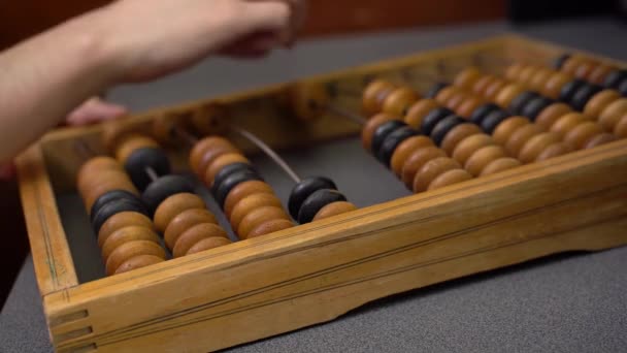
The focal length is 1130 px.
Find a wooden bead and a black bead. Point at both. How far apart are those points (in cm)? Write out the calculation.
Wooden bead: pixel (131, 253), depth ≈ 48.1 cm
Black bead: pixel (117, 210), depth ≈ 51.9 cm
Offset in the image plane ≈ 2.1 cm
Depth offset = 51.9 − 48.1 = 3.8 cm
Straight-line distance = √(offset in the image plane² + depth offset²) = √(2.1² + 3.8²) = 4.3 cm
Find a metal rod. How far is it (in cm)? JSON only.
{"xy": [268, 153], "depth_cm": 58.8}
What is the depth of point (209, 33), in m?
0.560
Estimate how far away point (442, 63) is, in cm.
72.2
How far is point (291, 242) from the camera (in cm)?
46.1
